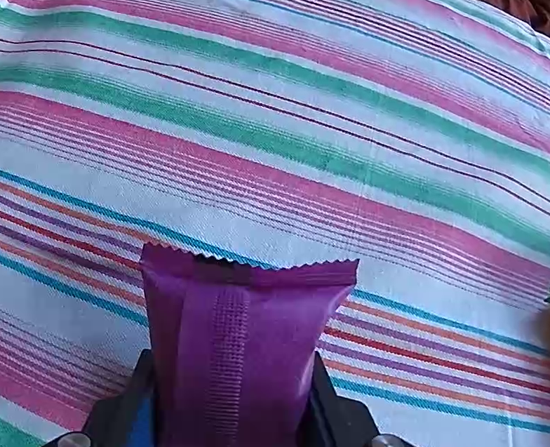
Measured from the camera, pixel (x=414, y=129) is 0.185 m away.
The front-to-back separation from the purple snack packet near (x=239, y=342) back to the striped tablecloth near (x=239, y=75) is 0.086 m.
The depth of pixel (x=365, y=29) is 0.219 m.
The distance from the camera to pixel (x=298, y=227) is 0.149 m.
